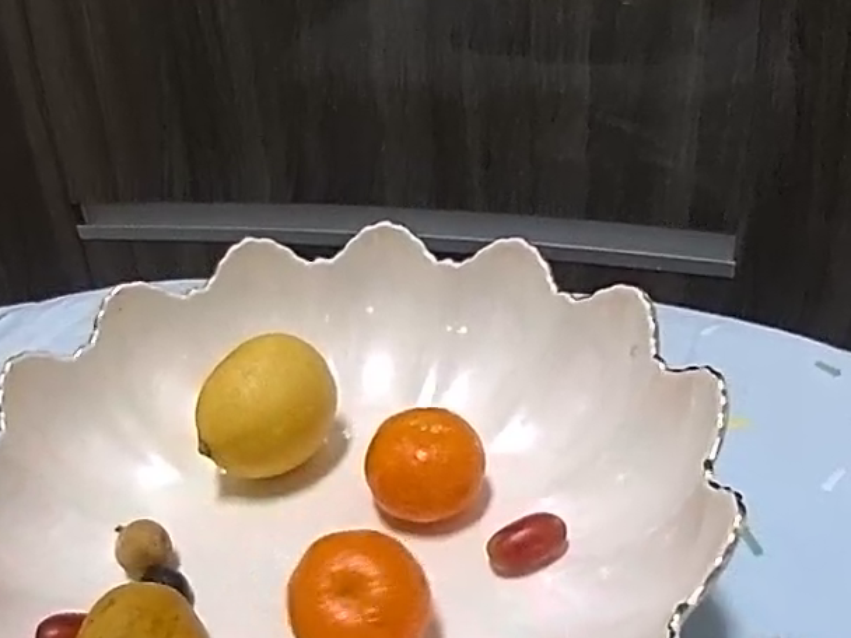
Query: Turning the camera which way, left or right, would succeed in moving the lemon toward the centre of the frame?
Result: left
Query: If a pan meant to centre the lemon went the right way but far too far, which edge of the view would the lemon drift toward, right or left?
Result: right
